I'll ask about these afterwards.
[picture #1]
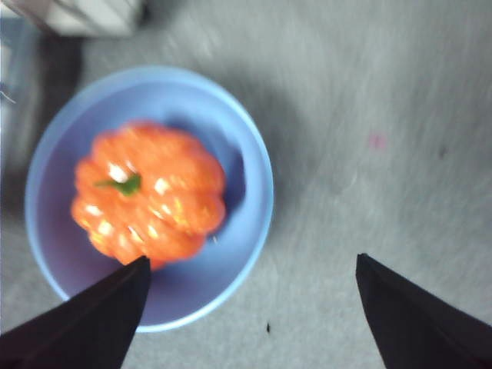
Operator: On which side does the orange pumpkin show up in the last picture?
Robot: left
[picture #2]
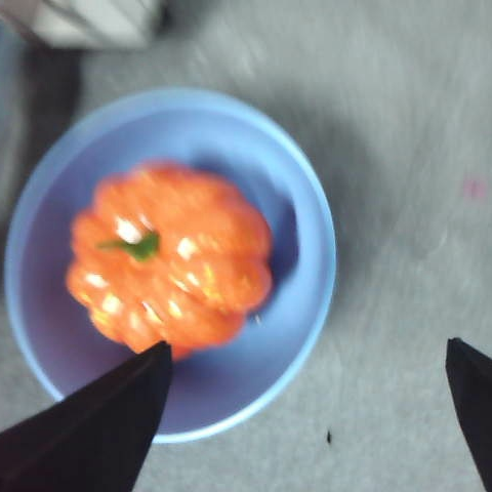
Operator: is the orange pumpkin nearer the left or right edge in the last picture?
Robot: left
